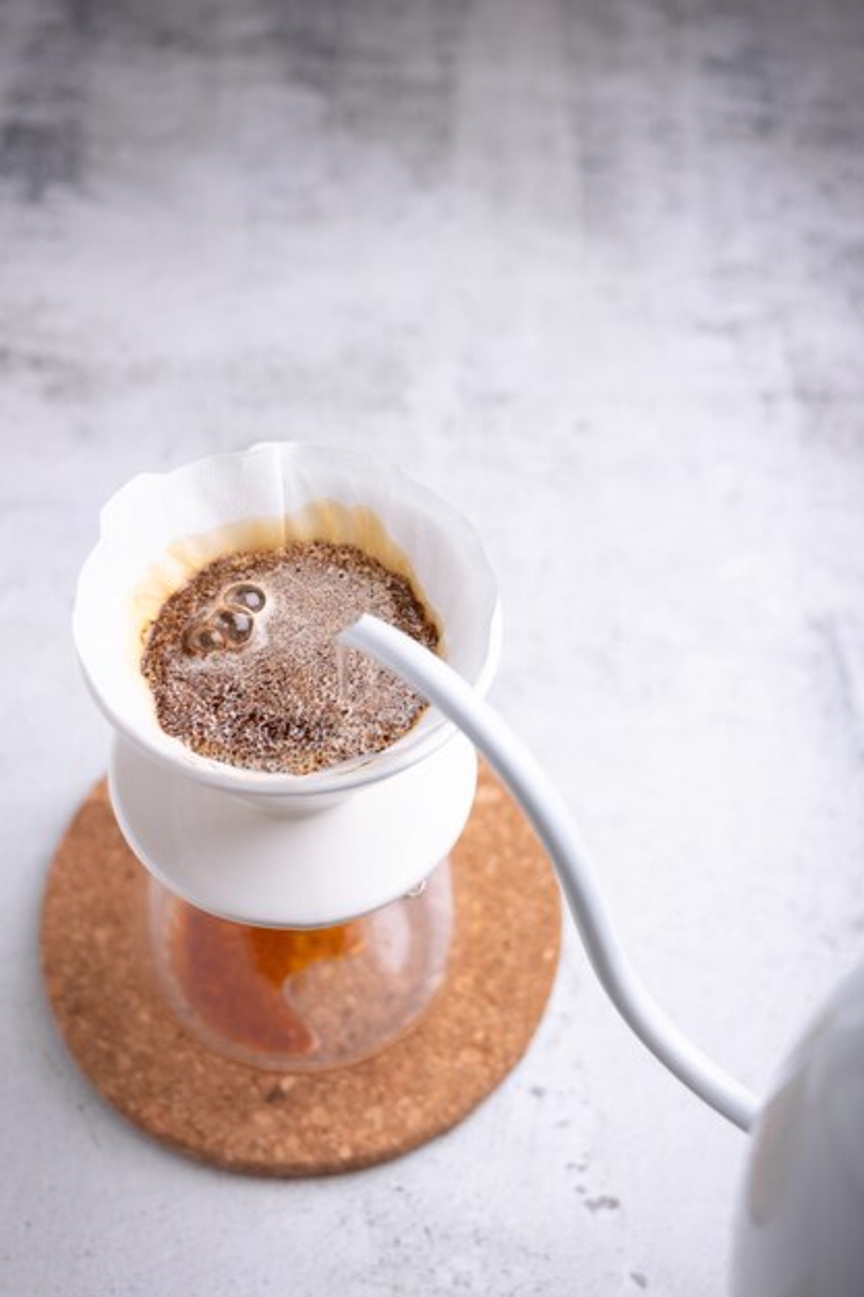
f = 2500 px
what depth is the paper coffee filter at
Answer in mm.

approx. 750 mm

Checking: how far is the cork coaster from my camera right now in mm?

approx. 810 mm

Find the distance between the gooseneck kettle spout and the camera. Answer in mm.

approx. 639 mm

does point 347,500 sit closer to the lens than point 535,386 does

yes

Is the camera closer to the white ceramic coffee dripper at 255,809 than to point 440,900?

yes

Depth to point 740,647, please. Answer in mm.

approx. 950 mm

